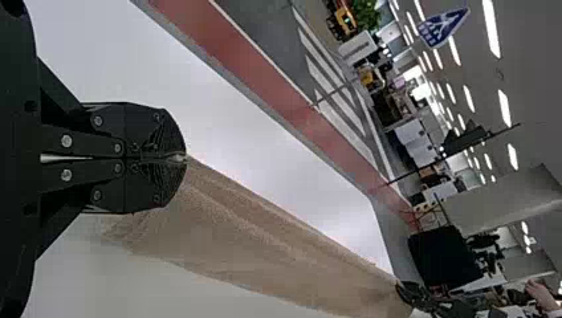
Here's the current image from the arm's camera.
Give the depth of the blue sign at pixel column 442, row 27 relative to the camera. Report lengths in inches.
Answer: 122 in
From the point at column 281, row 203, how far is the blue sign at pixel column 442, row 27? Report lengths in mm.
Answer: 3369 mm
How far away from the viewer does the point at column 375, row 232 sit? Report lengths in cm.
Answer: 104 cm
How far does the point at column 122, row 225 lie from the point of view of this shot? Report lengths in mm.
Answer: 332 mm
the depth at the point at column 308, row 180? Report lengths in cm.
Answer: 79 cm
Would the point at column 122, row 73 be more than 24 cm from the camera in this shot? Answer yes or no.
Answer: yes
